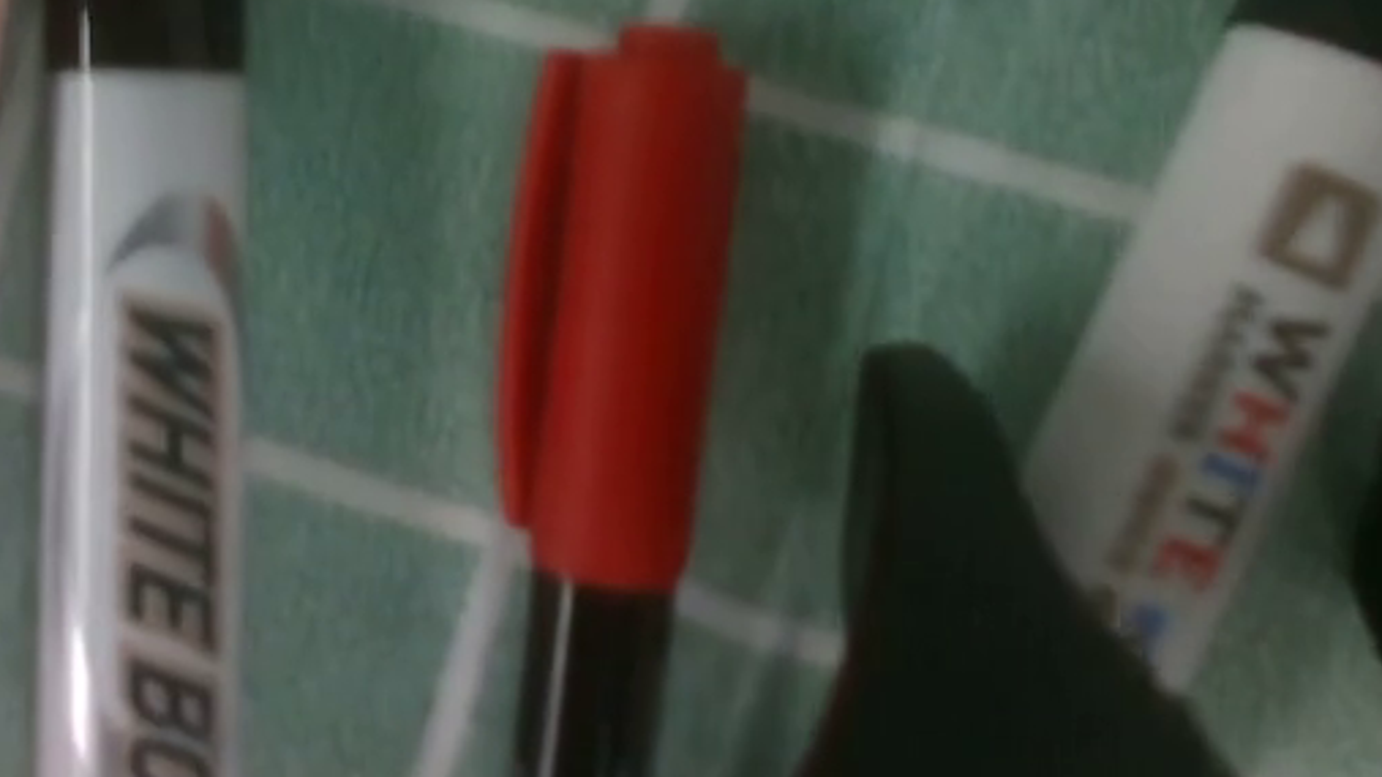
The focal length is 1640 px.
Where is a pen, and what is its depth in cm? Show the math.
Location: (636, 126)
Edge pixels: (499, 402), (702, 426)
Size in pixels = √((702 - 499)² + (426 - 402)²) = 204 px
True size ≈ 1.6 cm
Distance from the camera = focal length × true size / size in pixels = 1640 × 1.6 / 204 = 12.9 cm
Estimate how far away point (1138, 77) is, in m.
0.126
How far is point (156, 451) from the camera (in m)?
0.127
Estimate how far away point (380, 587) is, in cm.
13.5
